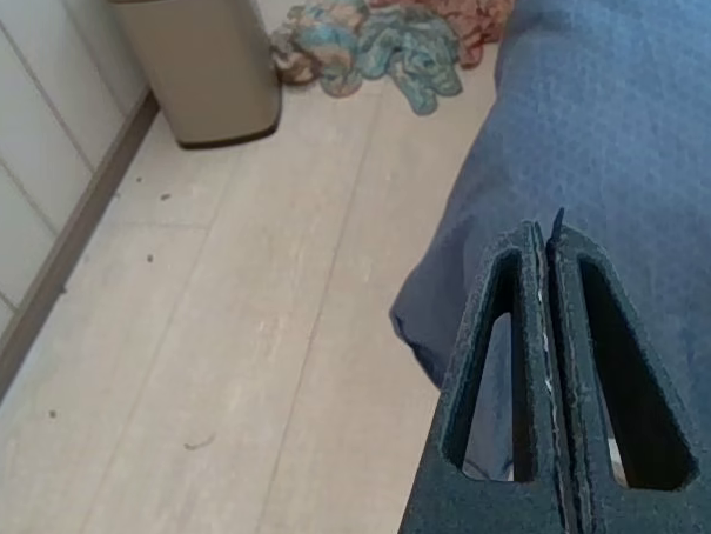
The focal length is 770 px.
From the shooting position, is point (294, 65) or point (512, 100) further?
point (294, 65)

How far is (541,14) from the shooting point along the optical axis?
43.6 cm

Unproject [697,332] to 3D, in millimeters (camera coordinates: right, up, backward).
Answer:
(164, -31, -349)

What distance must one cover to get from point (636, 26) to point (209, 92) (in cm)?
95.9

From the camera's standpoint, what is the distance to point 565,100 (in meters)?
0.374

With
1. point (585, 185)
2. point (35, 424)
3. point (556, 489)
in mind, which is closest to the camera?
point (556, 489)

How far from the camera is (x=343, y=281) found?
3.692 ft

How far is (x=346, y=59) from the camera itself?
133.8 cm

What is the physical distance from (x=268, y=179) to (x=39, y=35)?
1.221ft

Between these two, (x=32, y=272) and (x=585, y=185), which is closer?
(x=585, y=185)

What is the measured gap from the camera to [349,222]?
1.185 m

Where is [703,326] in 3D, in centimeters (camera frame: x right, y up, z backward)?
(16.7, -2.9, -34.7)

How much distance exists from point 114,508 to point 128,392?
16.3cm

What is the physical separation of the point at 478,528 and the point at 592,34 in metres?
0.354

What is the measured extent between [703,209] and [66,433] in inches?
38.18

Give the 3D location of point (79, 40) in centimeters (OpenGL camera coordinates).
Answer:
(-40.7, 33.9, -122.4)

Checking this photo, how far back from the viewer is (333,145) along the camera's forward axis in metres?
1.292

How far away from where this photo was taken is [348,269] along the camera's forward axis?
3.722 feet

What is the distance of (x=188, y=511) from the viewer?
98.0 cm

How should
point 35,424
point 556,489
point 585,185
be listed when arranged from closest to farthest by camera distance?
point 556,489, point 585,185, point 35,424

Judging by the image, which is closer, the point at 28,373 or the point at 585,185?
the point at 585,185

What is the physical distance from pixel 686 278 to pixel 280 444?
2.420 ft

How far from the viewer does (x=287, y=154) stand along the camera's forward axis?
1300 millimetres
